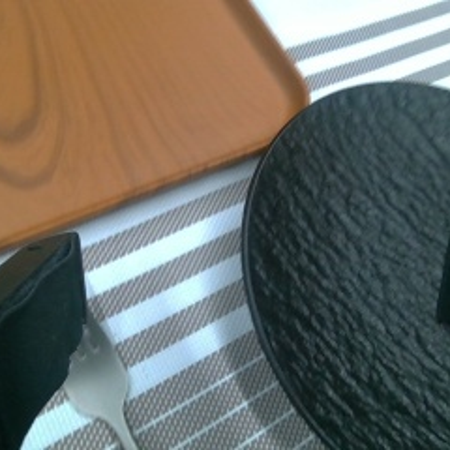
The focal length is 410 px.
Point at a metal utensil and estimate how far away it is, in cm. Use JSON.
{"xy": [96, 383], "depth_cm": 16.2}
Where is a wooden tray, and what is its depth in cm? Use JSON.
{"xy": [21, 111], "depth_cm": 20.1}
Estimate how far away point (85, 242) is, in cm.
18.4
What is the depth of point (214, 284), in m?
0.19
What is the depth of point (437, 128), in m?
0.23
